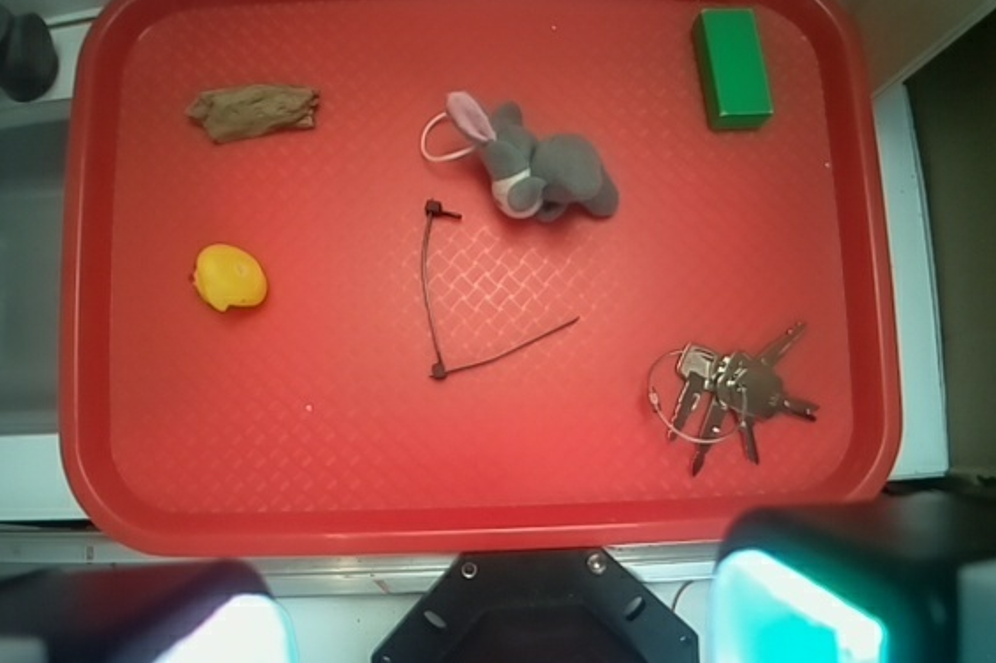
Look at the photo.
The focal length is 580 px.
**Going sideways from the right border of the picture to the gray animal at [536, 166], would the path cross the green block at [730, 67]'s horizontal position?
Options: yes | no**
yes

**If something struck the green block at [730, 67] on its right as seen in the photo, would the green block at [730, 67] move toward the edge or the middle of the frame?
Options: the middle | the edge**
the middle

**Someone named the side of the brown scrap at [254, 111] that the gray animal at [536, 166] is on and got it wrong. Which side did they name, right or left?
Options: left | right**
left

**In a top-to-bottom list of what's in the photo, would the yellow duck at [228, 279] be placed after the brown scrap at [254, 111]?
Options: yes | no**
yes

